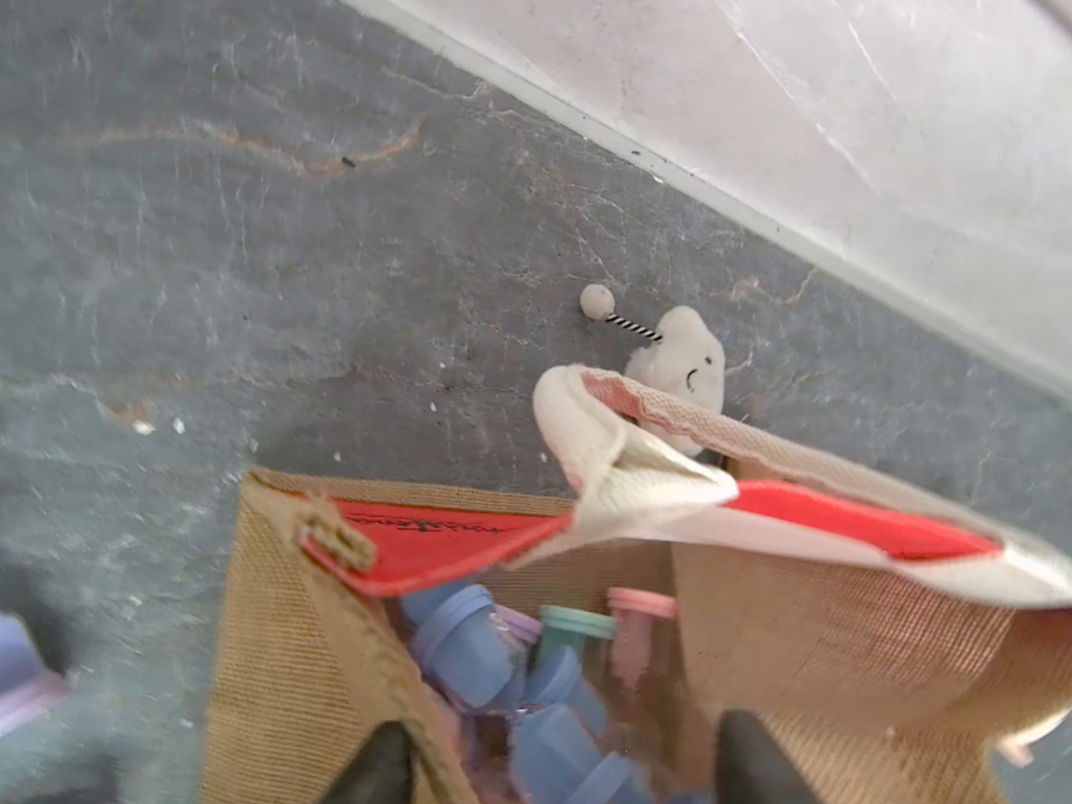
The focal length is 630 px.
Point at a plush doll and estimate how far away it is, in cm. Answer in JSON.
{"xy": [676, 365], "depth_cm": 39.6}
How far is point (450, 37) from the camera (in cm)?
40.9
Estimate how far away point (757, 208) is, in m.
0.508
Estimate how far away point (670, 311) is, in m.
0.415
